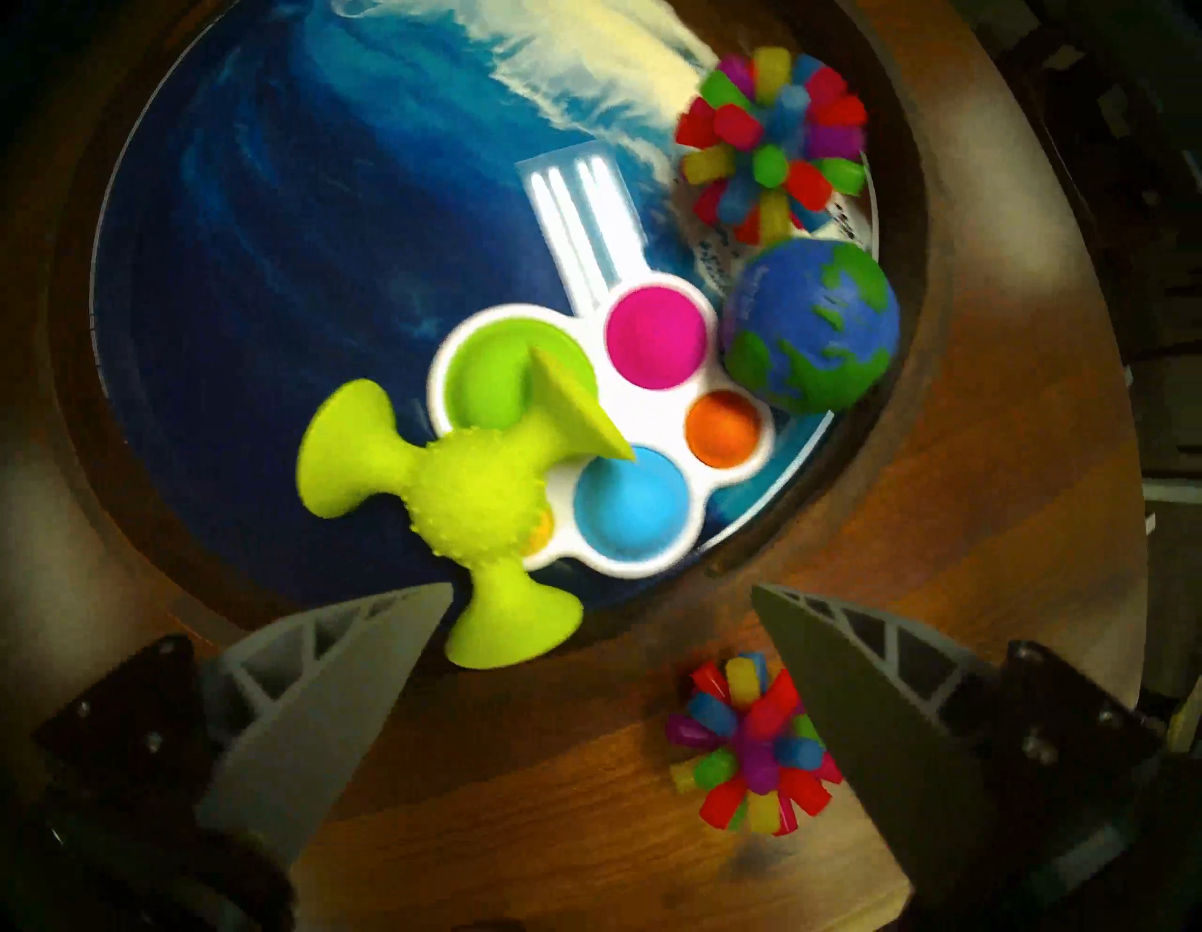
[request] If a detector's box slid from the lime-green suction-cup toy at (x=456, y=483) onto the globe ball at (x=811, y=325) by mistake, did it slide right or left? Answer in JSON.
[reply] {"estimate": "right"}
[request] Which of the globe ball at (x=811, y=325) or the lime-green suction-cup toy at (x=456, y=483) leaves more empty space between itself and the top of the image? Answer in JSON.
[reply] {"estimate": "the lime-green suction-cup toy"}
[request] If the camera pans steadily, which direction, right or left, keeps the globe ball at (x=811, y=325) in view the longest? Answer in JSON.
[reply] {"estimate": "right"}
